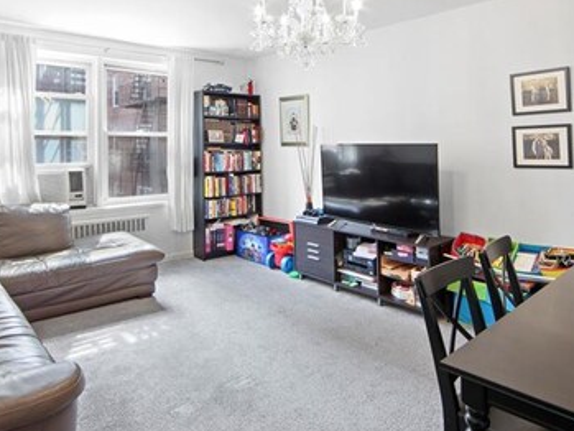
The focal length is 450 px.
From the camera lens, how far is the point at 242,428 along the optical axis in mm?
2237

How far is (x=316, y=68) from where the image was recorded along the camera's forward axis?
4.73 metres

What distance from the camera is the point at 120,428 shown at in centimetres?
227

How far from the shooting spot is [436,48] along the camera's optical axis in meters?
3.69

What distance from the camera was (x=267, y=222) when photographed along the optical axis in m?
5.51

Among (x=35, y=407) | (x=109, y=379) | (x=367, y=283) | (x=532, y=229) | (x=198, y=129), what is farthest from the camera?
(x=198, y=129)

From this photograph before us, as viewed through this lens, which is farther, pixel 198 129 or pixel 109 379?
pixel 198 129

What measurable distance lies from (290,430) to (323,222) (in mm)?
2315

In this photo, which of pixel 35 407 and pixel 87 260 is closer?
pixel 35 407

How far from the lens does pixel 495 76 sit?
3.34 metres

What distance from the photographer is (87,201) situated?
4.91 meters

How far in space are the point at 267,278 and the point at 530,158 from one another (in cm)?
264

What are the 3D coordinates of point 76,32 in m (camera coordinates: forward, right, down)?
(4.32, -2.05, -1.81)

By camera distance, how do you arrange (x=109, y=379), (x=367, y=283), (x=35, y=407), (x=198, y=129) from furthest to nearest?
(x=198, y=129) > (x=367, y=283) > (x=109, y=379) > (x=35, y=407)

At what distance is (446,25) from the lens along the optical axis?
360 cm

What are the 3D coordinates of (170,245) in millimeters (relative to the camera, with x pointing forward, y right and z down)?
(5414, -1366, 338)

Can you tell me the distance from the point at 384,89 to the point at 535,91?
1377mm

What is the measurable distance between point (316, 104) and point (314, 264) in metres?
1.73

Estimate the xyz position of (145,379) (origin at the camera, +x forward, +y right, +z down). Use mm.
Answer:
(2721, -807, 930)

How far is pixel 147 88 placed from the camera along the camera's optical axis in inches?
203

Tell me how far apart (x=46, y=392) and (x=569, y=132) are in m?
3.35

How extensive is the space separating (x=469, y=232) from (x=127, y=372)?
272 cm

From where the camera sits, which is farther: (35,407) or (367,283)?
(367,283)
